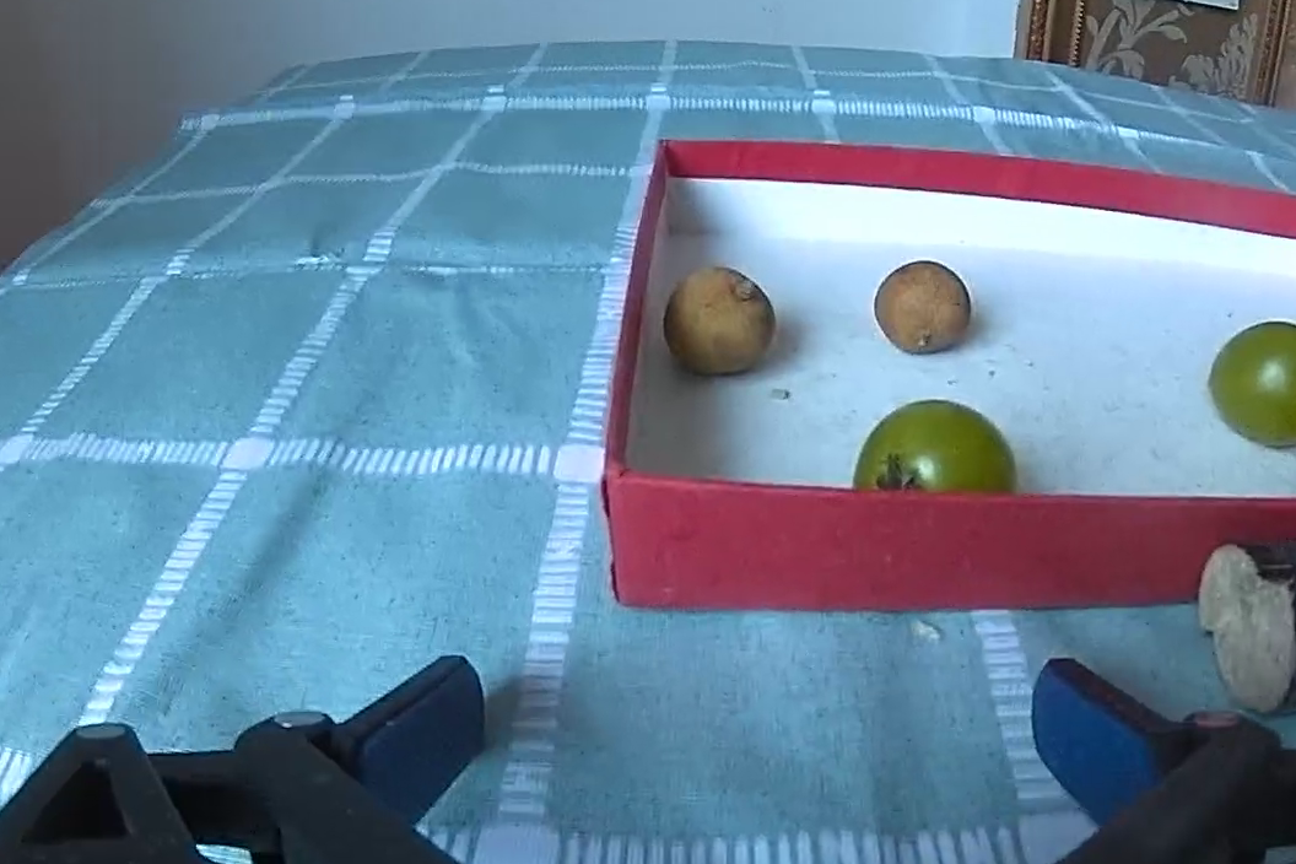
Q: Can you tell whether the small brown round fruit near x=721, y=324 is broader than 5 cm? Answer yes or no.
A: No
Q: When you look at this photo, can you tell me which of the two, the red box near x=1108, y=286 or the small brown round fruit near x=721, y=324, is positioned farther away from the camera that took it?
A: red box
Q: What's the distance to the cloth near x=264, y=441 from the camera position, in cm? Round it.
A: 22
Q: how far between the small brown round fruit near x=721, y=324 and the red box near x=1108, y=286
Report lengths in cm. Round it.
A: 15
